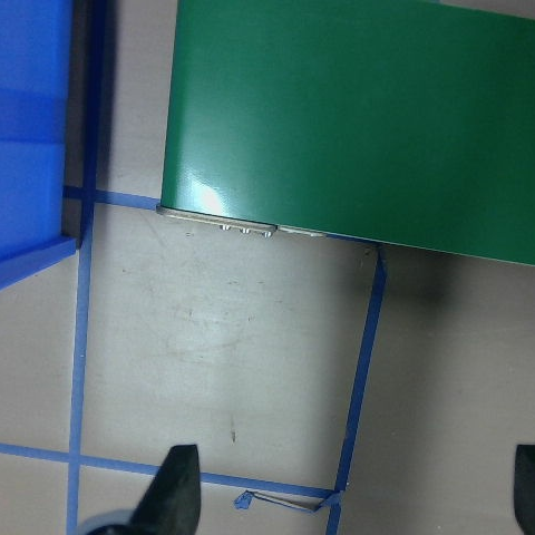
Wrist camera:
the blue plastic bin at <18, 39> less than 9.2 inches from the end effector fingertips no
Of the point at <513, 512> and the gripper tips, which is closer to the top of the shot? the gripper tips
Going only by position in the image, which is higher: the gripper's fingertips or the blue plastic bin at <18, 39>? the blue plastic bin at <18, 39>
